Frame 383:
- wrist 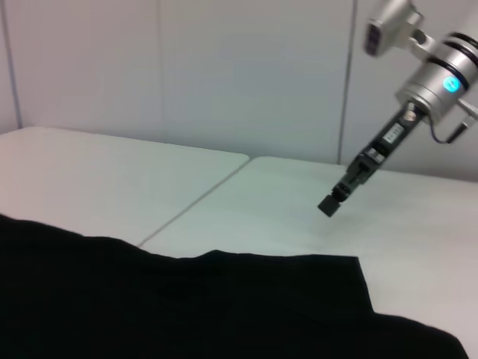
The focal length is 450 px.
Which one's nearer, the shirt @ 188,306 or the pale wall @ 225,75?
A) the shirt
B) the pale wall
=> A
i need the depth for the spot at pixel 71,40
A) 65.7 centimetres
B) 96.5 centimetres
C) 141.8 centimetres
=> B
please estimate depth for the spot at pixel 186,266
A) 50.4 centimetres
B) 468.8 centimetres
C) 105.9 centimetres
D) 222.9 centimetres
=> A
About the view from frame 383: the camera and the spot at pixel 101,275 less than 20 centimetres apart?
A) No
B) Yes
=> A
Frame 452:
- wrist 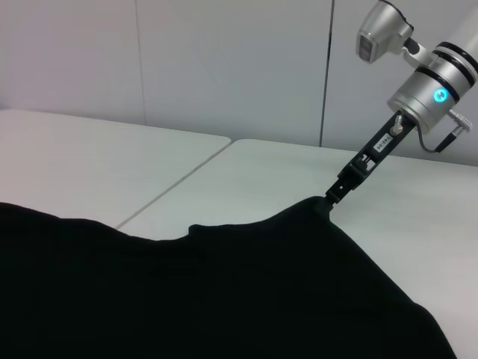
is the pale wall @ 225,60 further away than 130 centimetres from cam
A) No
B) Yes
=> A
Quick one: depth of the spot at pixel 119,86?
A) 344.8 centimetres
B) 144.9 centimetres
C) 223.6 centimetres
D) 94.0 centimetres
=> D
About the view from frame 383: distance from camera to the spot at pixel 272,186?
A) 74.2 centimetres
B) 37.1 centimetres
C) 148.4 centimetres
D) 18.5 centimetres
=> A
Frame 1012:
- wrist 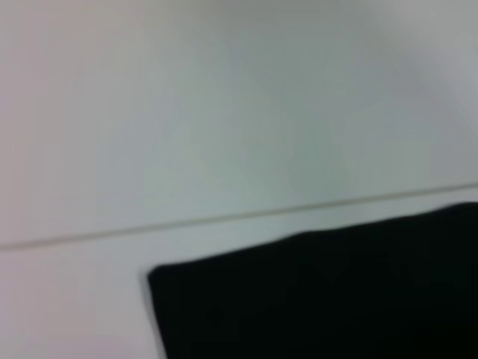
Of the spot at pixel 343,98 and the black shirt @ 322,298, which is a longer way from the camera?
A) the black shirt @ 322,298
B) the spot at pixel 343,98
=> B
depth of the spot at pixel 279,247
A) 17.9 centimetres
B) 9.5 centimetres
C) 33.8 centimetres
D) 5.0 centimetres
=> C
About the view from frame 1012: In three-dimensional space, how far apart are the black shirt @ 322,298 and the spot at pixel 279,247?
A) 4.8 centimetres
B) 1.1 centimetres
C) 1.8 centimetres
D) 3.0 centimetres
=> A
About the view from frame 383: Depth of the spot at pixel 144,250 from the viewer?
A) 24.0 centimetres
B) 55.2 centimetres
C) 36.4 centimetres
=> B
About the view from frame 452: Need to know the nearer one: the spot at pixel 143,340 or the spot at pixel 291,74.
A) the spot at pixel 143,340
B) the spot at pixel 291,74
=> A
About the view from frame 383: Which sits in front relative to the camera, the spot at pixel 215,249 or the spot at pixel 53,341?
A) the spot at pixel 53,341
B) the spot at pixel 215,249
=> A
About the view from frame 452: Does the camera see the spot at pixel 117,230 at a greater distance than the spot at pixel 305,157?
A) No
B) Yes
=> A
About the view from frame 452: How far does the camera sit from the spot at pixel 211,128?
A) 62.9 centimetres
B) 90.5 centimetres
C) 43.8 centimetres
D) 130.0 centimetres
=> B
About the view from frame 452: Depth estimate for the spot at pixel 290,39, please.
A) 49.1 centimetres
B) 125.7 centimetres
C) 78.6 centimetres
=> C
